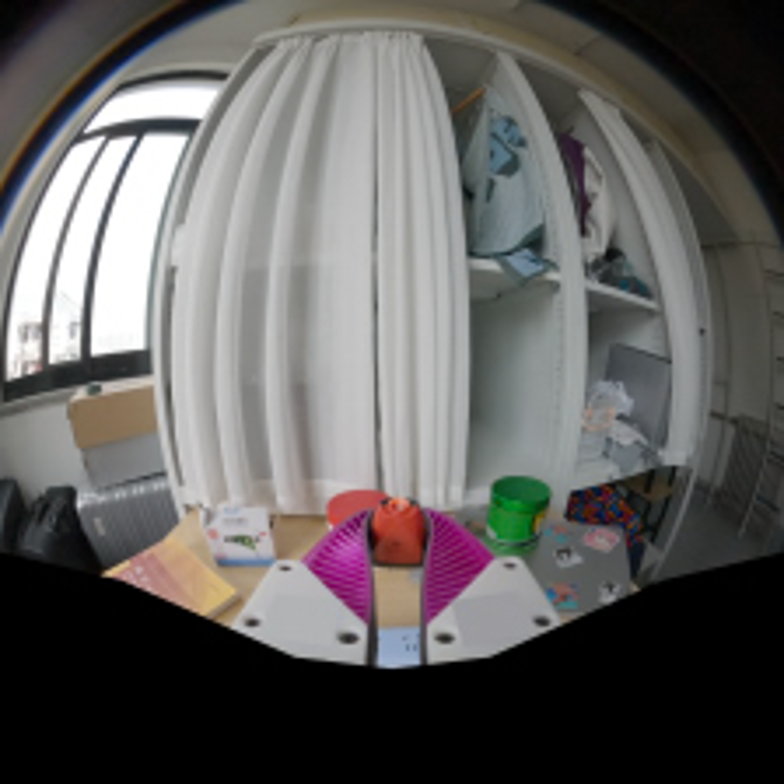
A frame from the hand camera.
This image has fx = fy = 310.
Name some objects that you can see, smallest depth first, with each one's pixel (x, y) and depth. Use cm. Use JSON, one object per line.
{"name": "yellow book", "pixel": [166, 568], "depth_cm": 26.1}
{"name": "gray laptop with stickers", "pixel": [582, 568], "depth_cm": 29.5}
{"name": "white box", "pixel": [239, 537], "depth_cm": 34.7}
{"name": "green round container", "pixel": [519, 505], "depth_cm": 36.0}
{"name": "red round lid", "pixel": [341, 505], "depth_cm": 39.1}
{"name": "white curtain", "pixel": [320, 348], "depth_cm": 46.1}
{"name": "clear plastic bag", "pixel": [607, 400], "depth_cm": 57.6}
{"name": "colorful patterned bag", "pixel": [600, 505], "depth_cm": 70.9}

